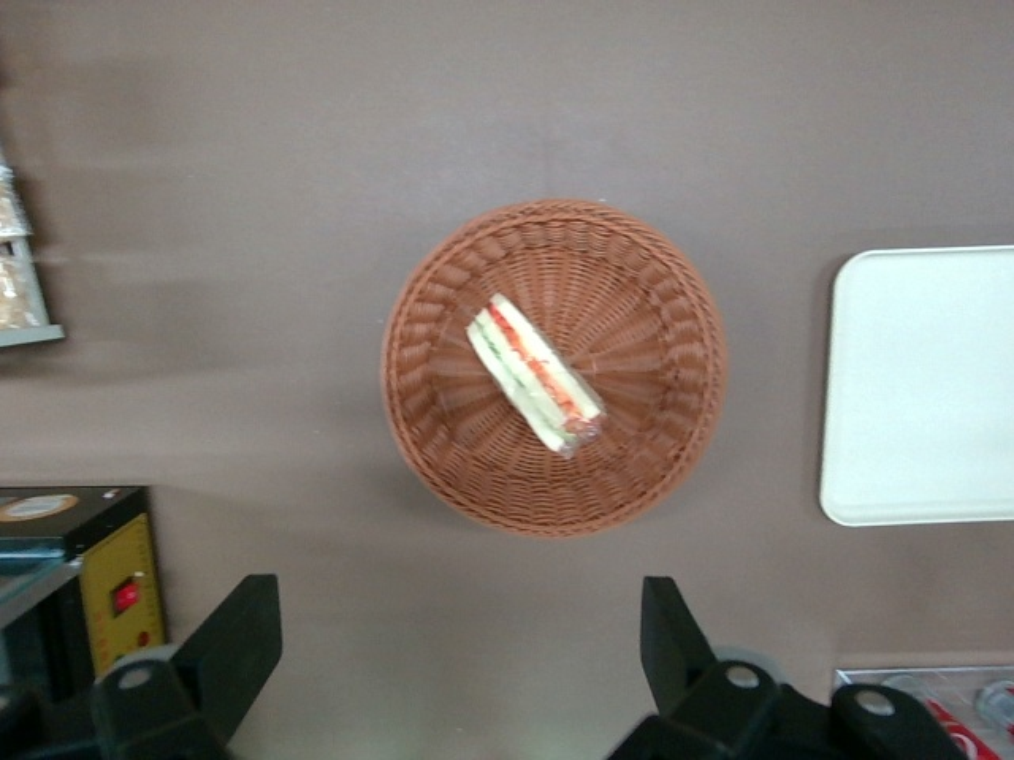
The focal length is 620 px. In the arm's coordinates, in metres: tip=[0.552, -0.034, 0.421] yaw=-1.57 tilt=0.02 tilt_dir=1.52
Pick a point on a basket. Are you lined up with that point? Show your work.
Basket: at (425, 415)
Going straight down, the gripper lands at: (502, 384)
Offset right in the image ≈ -0.073 m
Offset up in the image ≈ -0.037 m
Image right, in the arm's axes = (cos(yaw), sin(yaw)) = (cos(-1.57), sin(-1.57)) = (0.001, -1.000)
Image up, in the arm's axes = (-sin(yaw), cos(yaw)) = (1.000, 0.001)
Move = offset right · image right + offset up · image up = -0.073 · (0.001, -1.000) + (-0.037) · (1.000, 0.001) = (-0.037, 0.073) m
Goal = tip + move = (0.552, -0.034) + (-0.037, 0.073) = (0.515, 0.039) m
Distance to move = √((-0.037)² + 0.073²) = 0.082 m
Lined up (within 0.02 m)? 0.082 ≥ 0.02, so no
